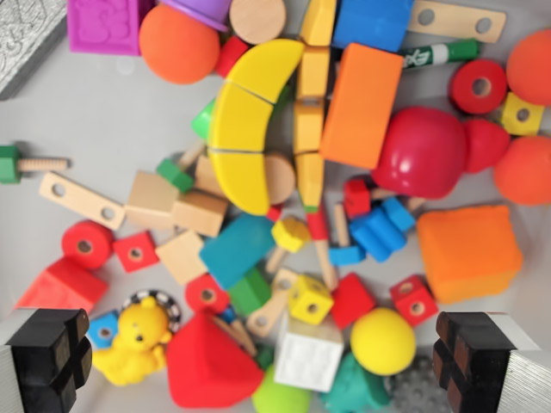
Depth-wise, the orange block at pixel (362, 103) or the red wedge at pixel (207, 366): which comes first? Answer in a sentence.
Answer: Looking at the orange block at pixel (362, 103) and the red wedge at pixel (207, 366), what sits nearer the lens is the orange block.
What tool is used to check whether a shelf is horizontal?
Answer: A spirit level.
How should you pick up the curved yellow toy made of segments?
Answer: Grip it gently across its middle segment and lift slowly, in case the segments come apart.
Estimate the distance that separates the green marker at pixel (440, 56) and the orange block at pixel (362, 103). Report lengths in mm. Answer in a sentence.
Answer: The vector from the green marker at pixel (440, 56) to the orange block at pixel (362, 103) has a length of 91 millimetres.
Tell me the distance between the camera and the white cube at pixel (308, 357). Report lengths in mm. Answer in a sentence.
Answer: Measured from the camera, the white cube at pixel (308, 357) is 415 millimetres away.
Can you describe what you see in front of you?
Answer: I see a cluttered spread of colorful toys and blocks on a pale grey surface. There are wooden pieces, red, blue, orange and green shapes, and a curved yellow toy that looks like a banana. My two dark gripper fingers show at the lower left and right edges.
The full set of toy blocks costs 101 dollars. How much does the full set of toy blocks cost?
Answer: The full set of toy blocks costs 101 dollars.
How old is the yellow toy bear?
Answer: I can't tell from the photo.
